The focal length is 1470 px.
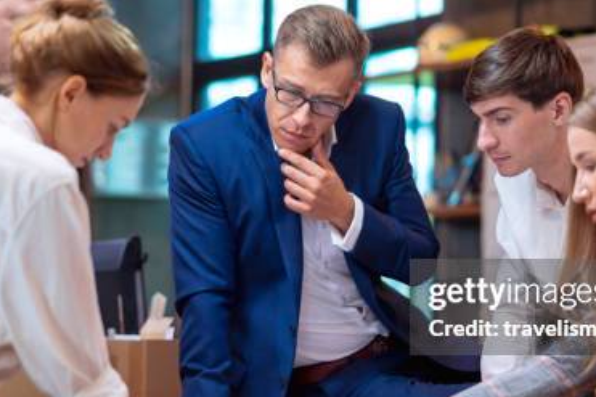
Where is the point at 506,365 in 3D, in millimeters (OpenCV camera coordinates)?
(412, 330, 2904)

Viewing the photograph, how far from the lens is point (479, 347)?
3.24 metres

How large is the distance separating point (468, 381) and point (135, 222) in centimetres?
697

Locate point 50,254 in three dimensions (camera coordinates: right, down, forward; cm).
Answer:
(-31, 7, 186)

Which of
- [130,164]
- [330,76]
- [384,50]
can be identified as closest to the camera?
[330,76]

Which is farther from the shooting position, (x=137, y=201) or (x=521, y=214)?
(x=137, y=201)

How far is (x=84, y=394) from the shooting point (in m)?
1.89

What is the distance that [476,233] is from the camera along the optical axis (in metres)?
6.09

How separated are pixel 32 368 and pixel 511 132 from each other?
1.40 metres

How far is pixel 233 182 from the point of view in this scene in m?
3.07

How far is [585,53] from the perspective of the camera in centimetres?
528

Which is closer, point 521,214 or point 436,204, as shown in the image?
point 521,214

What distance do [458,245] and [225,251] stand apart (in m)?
3.15

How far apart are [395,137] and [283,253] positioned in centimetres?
40

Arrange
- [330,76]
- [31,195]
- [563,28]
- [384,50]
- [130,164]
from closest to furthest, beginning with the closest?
[31,195] → [330,76] → [563,28] → [384,50] → [130,164]

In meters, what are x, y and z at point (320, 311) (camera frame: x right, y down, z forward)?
(0.05, 0.24, 3.08)

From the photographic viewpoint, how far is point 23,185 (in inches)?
73.3

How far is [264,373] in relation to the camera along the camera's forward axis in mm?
3004

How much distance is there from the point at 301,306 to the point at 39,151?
125 cm

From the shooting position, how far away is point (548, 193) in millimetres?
3049

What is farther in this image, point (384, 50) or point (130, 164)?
point (130, 164)

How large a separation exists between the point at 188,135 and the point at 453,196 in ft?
9.88

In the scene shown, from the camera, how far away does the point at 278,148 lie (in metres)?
3.05
